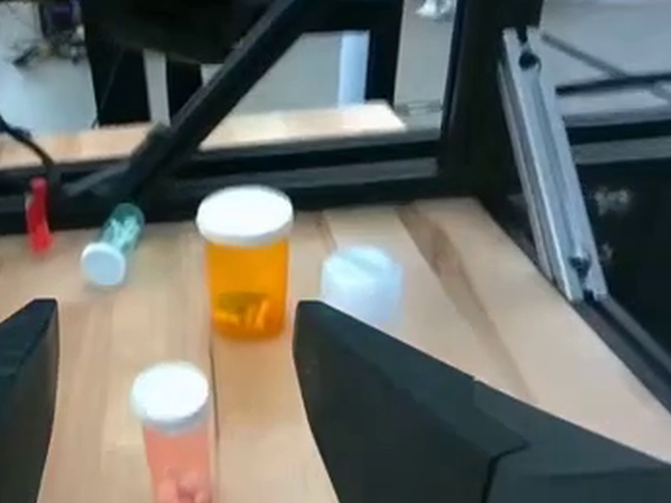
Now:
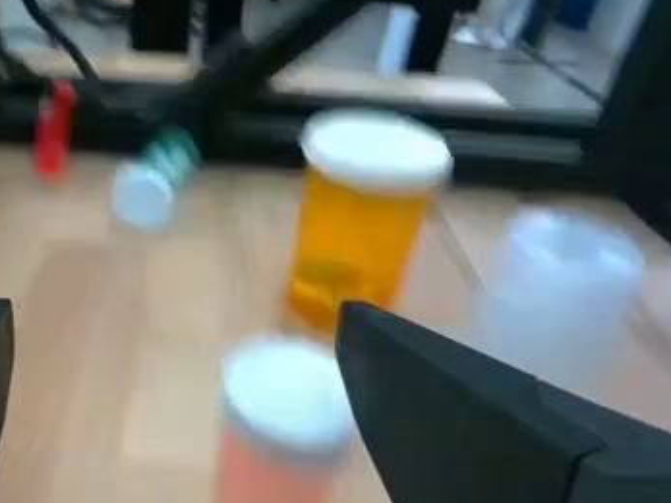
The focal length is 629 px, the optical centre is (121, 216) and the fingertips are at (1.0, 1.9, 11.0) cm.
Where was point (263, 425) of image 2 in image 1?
[157, 414]
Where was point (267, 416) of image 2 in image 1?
[158, 409]
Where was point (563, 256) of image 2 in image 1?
[356, 277]
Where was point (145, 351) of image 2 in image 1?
[115, 375]
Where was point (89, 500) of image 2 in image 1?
[85, 480]
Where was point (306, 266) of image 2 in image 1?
[219, 298]
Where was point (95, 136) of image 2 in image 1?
[65, 218]
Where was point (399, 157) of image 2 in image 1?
[258, 216]
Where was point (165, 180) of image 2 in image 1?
[117, 249]
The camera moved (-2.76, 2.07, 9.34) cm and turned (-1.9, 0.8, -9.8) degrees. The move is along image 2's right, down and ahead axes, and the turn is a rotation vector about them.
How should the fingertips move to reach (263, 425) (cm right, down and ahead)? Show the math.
Same point in image 1: (157, 414)
Lens distortion: small
With the camera's turn undone = (157, 414) rotated by (1.9, -0.8, 9.8) degrees = (116, 394)
Disparity in x = 116 - 263 = -147 px
Pixels from centre = 116 - 121 = -5 px
Depth = (focal length × move right - pixels from centre × move ahead) / disparity = (629 × (-2.76) - (-5) × 9.34) / (-147) = (-1736.04 - (-46.7)) / (-147) = -1689.34 / (-147) = 11.5 cm
Right of the camera = (x - centre x) × depth / focal length = (263 - 121) × 11.5 / 629 = 2.6 cm
Down from the camera = (y - centre y) × depth / focal length = (425 - 216) × 11.5 / 629 = 3.8 cm
From the fingertips = (right, down, depth) - fingertips = (2.6, 3.8, 11.5) - (1.0, 1.9, 11.0) = (1.6, 1.9, 0.5) cm
Between the fingers? no
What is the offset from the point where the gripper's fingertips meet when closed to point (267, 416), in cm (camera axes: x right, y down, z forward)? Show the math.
Same point in image 1: (158, 409)
Lens distortion: small
With the camera's turn undone = (158, 409) rotated by (1.9, -0.8, 9.8) degrees = (118, 389)
Disparity in x = 118 - 267 = -149 px
Pixels from centre = 118 - 121 = -3 px
Depth = (focal length × move right - pixels from centre × move ahead) / disparity = (629 × (-2.76) - (-3) × 9.34) / (-149) = (-1736.04 - (-28.02)) / (-149) = -1708.02 / (-149) = 11.5 cm
Right of the camera = (x - centre x) × depth / focal length = (267 - 121) × 11.5 / 629 = 2.7 cm
Down from the camera = (y - centre y) × depth / focal length = (416 - 216) × 11.5 / 629 = 3.7 cm
From the fingertips = (right, down, depth) - fingertips = (2.7, 3.7, 11.5) - (1.0, 1.9, 11.0) = (1.7, 1.8, 0.5) cm
Between the fingers? no
